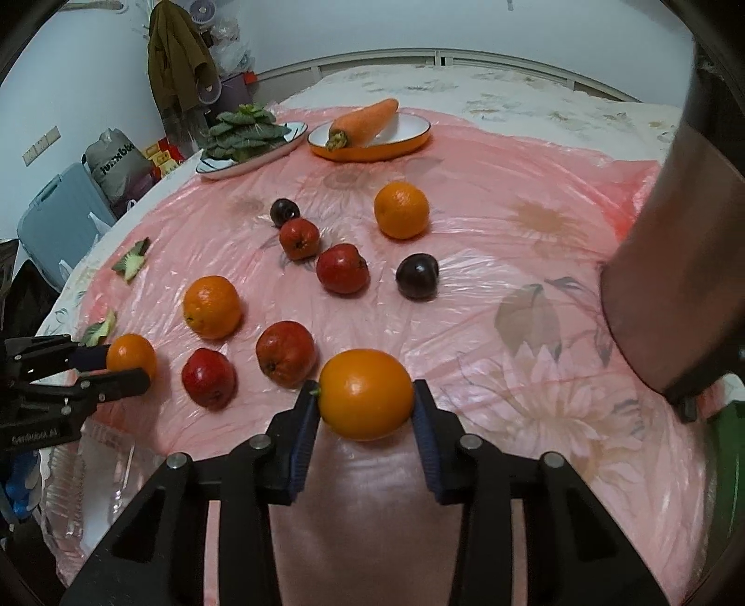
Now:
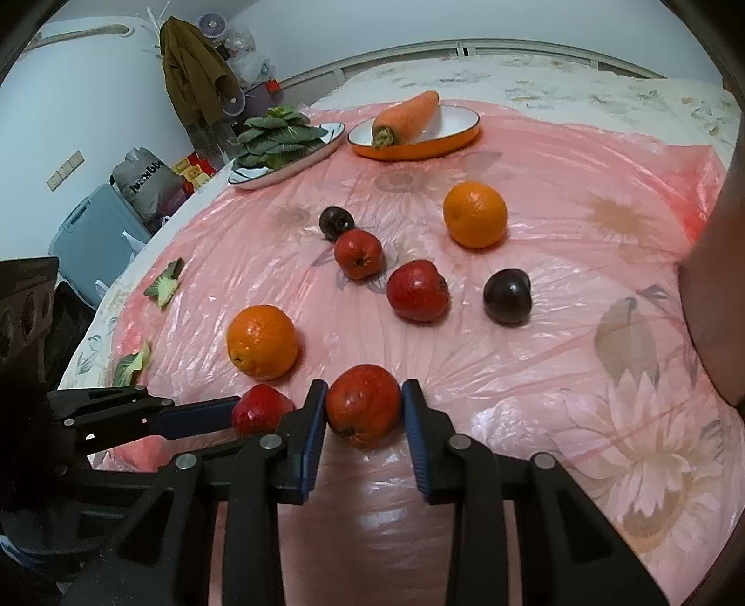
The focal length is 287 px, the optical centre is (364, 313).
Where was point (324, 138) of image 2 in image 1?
[286, 136]
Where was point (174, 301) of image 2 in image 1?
[140, 275]
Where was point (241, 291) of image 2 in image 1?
[199, 267]
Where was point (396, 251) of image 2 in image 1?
[331, 239]
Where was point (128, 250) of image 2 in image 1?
[93, 232]
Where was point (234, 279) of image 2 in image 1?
[194, 257]
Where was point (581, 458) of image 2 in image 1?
[469, 408]
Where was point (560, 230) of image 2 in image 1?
[479, 227]
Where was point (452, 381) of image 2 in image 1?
[361, 340]
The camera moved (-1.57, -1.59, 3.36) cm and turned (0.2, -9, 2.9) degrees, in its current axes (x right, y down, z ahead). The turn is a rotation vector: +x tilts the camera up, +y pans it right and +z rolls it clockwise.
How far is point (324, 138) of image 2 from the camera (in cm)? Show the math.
Match in image 1: (286, 136)
Lens distortion: too large to triangulate
Estimated depth ≈ 35.3 cm
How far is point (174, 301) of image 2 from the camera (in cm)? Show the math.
Match in image 1: (140, 275)
Lens distortion: too large to triangulate
Estimated depth ≈ 22.7 cm
